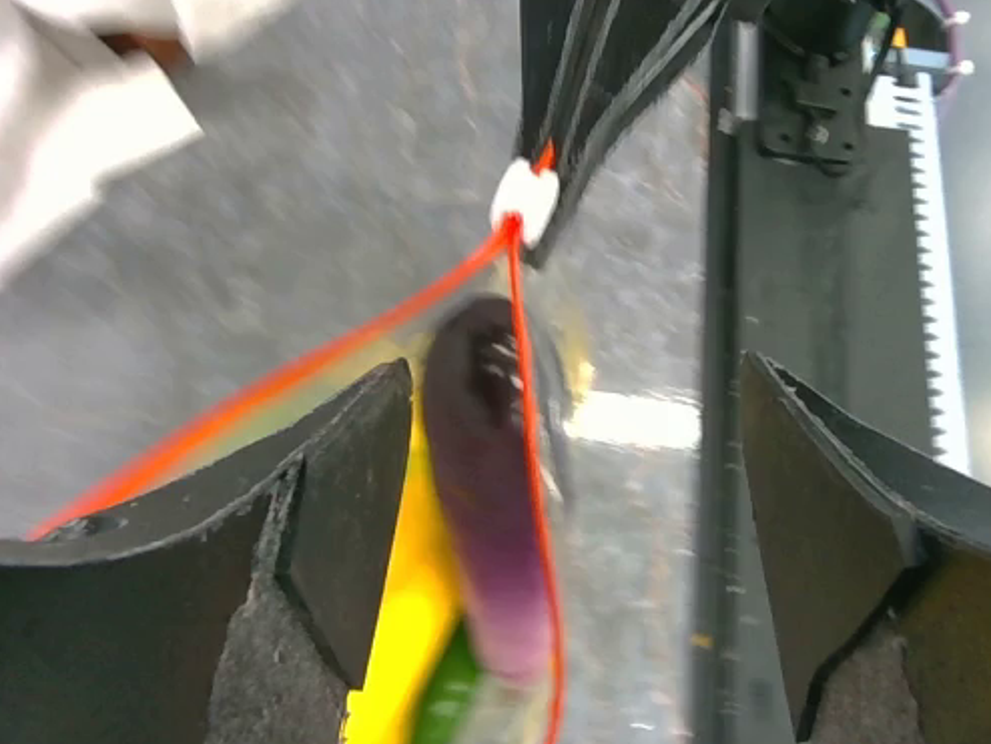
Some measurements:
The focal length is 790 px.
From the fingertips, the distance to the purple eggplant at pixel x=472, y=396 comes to 8.6 cm.
